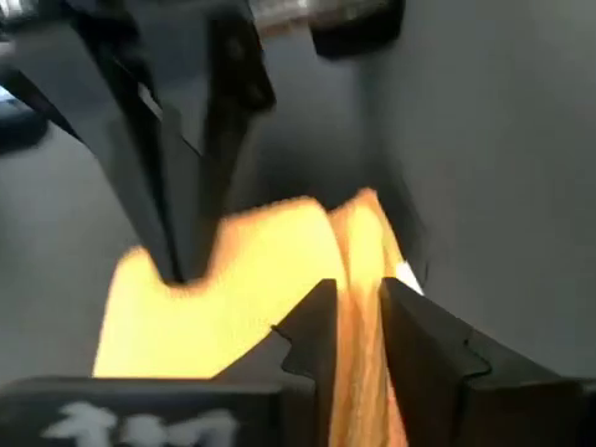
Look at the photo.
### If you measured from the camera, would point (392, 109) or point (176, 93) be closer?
Point (176, 93).

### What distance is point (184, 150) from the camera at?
0.12 m.

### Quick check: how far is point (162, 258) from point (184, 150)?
0.03 m.

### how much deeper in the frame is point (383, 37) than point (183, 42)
0.03 m.

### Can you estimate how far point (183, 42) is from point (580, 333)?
0.15 m.

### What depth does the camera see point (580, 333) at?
0.12 m.

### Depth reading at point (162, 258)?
0.12 m.

